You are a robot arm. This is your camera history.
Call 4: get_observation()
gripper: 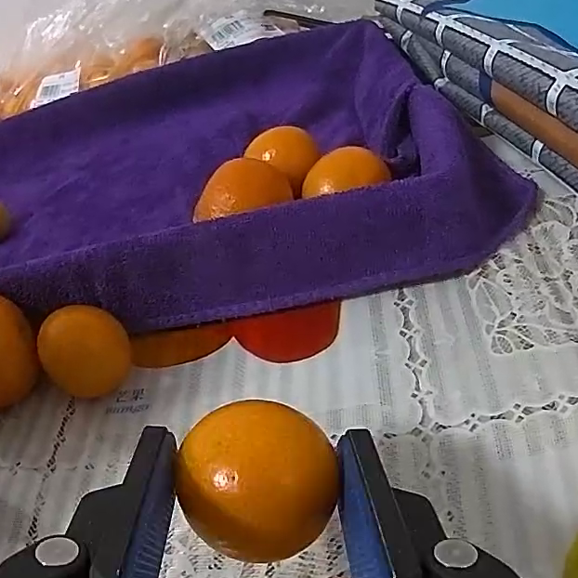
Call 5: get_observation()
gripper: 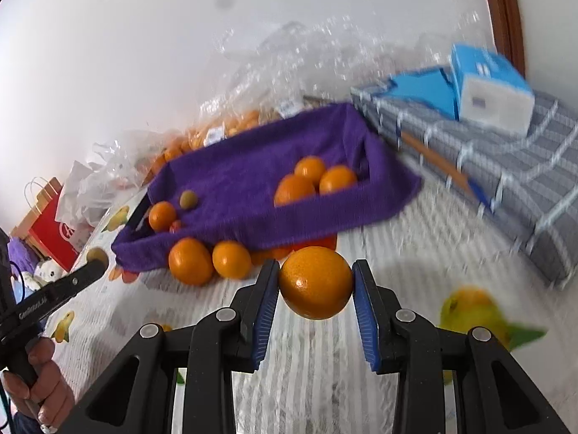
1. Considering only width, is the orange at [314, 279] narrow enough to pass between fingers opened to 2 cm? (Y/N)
N
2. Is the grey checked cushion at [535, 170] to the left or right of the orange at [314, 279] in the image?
right
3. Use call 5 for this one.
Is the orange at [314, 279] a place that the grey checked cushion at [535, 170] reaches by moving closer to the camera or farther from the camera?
closer
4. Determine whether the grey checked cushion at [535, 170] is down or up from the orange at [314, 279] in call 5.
up
